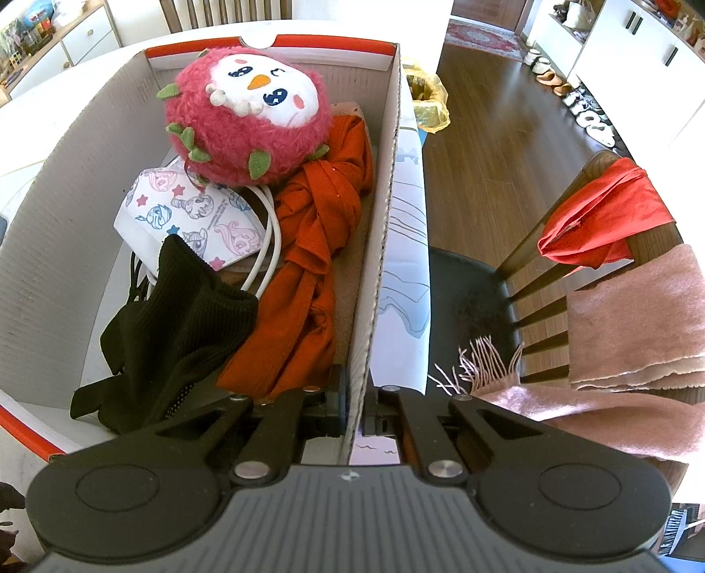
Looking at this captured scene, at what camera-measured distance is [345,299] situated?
181mm

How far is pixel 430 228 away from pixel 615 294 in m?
0.83

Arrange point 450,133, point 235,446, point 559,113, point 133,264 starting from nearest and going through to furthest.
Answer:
point 235,446
point 133,264
point 450,133
point 559,113

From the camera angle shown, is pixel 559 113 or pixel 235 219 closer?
pixel 235 219

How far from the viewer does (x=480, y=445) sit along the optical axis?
0.06m

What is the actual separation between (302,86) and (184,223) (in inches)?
4.04

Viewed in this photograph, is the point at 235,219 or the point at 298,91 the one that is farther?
the point at 235,219

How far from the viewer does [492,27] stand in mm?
1843

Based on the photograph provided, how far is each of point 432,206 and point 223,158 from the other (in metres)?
1.08

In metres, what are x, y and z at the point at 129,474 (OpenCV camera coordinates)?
(-0.042, 0.034, 0.045)

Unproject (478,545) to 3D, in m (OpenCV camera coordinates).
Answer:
(0.019, 0.037, 0.035)

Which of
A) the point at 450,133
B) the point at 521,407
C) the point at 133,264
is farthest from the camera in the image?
the point at 450,133

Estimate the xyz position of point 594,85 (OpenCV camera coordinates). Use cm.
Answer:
(151.6, -129.3, 129.0)

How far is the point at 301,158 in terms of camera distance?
6.23 inches

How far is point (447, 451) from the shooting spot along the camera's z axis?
0.199ft

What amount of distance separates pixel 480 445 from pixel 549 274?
1.593ft

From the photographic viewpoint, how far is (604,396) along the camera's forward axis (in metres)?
0.27

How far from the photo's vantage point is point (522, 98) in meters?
1.49

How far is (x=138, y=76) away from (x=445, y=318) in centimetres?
53.1

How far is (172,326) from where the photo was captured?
0.15 m

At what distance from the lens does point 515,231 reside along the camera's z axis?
3.637ft

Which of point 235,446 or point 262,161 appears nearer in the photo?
point 235,446

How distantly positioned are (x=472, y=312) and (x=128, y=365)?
1.691ft
